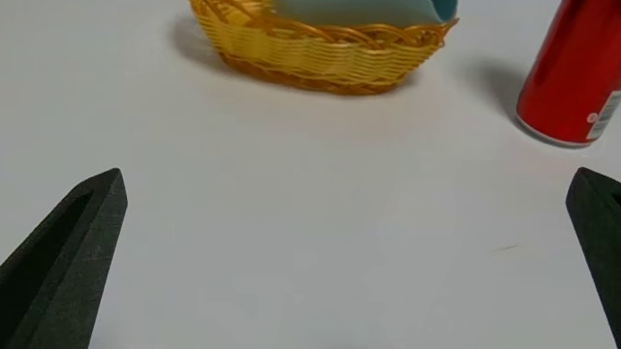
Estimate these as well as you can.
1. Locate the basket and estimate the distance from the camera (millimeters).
(299, 52), 353 mm
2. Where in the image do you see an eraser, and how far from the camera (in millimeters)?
I'd need a view that shows the eraser, and this one doesn't.
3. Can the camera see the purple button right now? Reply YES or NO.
NO
